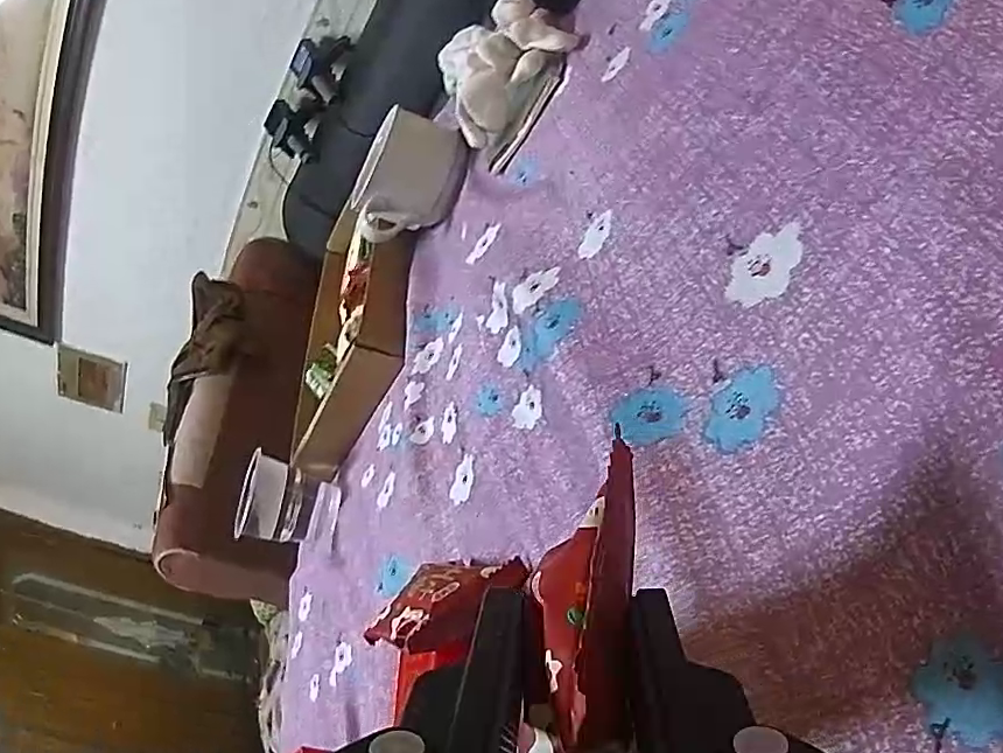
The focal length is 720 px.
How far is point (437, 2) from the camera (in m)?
1.247
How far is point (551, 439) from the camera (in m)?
0.260
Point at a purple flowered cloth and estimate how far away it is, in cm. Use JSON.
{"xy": [991, 213], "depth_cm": 12.3}
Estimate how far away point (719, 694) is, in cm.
8.5
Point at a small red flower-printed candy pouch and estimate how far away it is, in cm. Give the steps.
Position in the image: (583, 577)
Opposite edges: (542, 621), (627, 620)
Span in the image = √((627 − 542)² + (621 − 620)²) = 85 px
Actual span ≈ 1.2 cm
Distance from the camera = focal length × actual span ÷ span in the image = 720 × 1.2 ÷ 85 = 10.2 cm
